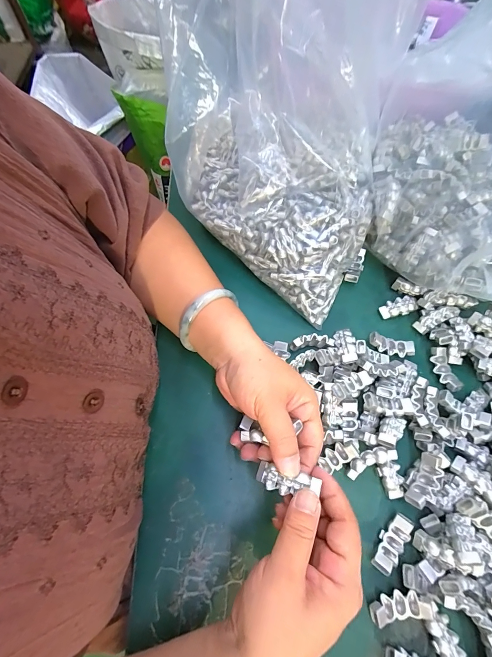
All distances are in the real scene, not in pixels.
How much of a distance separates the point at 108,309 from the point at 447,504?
0.327 metres

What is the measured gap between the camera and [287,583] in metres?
0.183

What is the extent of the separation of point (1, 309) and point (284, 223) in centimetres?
25.2

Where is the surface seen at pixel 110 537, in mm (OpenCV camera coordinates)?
(-84, 130, 194)

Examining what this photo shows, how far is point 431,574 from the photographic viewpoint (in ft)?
0.837

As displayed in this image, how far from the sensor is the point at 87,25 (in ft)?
4.541

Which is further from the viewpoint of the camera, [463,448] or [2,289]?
[463,448]

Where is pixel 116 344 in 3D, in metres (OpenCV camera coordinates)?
(-0.088, 0.011, 0.211)

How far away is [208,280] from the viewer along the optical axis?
0.296 meters

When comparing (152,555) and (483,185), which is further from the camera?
(483,185)

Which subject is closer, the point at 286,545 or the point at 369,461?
the point at 286,545

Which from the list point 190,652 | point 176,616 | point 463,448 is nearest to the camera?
point 190,652

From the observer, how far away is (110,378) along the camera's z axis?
20.4 centimetres

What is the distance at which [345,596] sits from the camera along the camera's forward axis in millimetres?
186

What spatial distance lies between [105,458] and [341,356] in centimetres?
22.7

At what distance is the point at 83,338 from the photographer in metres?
0.190

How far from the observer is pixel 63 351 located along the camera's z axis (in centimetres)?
18.0

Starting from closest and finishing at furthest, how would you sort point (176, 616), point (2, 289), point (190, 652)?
point (2, 289) < point (190, 652) < point (176, 616)

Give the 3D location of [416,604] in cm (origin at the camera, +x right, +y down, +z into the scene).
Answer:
(13.8, 22.3, 25.2)

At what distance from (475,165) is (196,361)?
1.174ft

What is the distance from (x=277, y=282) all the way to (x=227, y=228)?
7.8 centimetres

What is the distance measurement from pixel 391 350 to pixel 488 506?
0.505 ft

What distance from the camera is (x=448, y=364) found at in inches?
13.29
